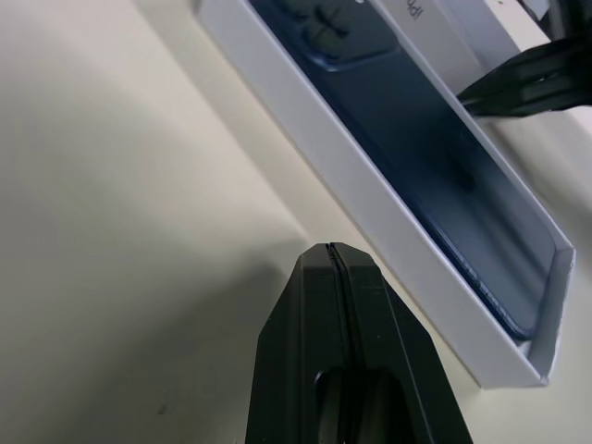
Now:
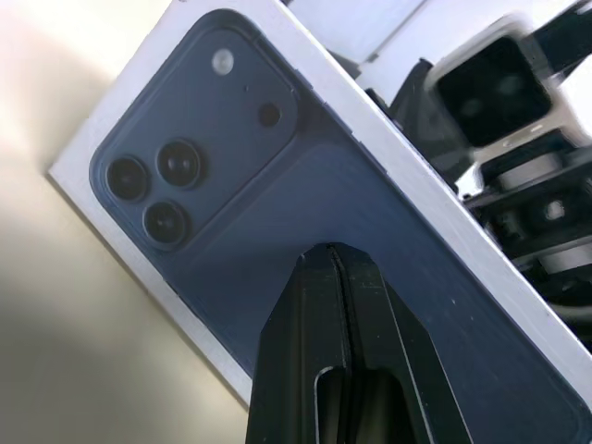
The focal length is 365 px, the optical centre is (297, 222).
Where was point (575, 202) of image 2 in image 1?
out of view
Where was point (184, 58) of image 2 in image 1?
out of view
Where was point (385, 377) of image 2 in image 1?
on the gripper
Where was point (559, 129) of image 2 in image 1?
out of view
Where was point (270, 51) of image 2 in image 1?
out of view
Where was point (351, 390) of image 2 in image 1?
on the gripper
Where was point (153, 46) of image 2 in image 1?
out of view
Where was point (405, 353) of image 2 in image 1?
on the gripper
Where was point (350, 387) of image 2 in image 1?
on the gripper
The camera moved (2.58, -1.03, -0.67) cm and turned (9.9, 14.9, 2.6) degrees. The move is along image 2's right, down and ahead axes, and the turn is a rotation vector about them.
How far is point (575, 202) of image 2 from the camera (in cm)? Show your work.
Match in image 1: out of view, so can't triangulate
Estimated depth ≈ 13.8 cm
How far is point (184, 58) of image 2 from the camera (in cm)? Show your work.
Match in image 1: out of view, so can't triangulate
Estimated depth ≈ 10.2 cm
